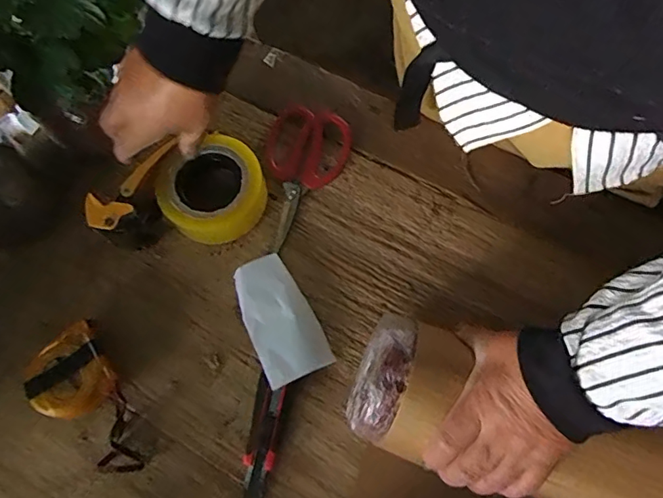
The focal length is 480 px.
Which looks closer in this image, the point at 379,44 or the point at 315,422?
the point at 315,422

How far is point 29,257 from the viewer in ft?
1.708

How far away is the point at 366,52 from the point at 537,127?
3.909ft

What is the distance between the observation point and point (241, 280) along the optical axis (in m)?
0.503

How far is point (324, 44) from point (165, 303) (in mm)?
1137

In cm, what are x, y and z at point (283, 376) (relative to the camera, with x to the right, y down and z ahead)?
(-4.7, 12.4, 47.1)

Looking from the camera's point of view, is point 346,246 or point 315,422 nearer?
point 315,422

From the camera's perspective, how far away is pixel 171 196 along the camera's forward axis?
517 millimetres

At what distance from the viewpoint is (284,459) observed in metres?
0.459

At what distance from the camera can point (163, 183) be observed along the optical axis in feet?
1.718

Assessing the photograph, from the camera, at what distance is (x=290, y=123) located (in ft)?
1.936

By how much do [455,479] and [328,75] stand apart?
1.588 feet

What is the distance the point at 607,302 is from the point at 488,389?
10.5 centimetres

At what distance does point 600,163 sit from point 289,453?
0.379 metres

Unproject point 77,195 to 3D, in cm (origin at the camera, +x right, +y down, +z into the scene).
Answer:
(-28.6, -6.0, 54.5)

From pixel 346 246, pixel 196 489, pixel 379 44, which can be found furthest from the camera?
pixel 379 44

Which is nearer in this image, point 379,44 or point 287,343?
point 287,343

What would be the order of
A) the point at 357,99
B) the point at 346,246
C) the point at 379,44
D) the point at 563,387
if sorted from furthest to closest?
the point at 379,44 > the point at 357,99 > the point at 346,246 > the point at 563,387

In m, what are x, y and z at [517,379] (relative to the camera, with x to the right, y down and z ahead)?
(0.136, 0.095, 0.354)

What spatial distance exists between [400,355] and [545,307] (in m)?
0.219

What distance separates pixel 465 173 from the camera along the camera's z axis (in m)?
0.573

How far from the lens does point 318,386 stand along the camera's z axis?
482mm

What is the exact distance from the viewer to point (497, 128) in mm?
423
